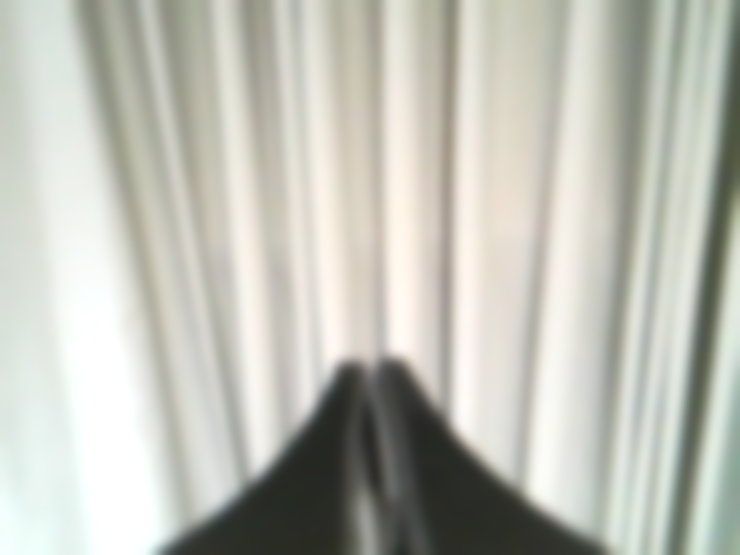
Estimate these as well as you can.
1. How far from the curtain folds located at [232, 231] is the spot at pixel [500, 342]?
46.6 centimetres or so.
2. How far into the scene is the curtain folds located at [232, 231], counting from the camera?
The curtain folds located at [232, 231] sits about 87.7 centimetres away.
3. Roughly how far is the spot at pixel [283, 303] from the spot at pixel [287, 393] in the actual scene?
About 16.8 centimetres, straight-line.
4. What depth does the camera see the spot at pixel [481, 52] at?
The spot at pixel [481, 52] sits about 78.4 centimetres away.
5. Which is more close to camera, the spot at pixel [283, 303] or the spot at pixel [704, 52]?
That would be the spot at pixel [704, 52].
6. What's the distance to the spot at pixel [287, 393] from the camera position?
I'd estimate 100.6 centimetres.
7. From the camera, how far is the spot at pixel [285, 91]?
I'd estimate 81.7 centimetres.
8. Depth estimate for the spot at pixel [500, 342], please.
94.8 centimetres or so.
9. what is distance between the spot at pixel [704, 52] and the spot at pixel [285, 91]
Roughly 57.4 centimetres.
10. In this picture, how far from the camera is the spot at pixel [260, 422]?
98.7 centimetres, roughly.
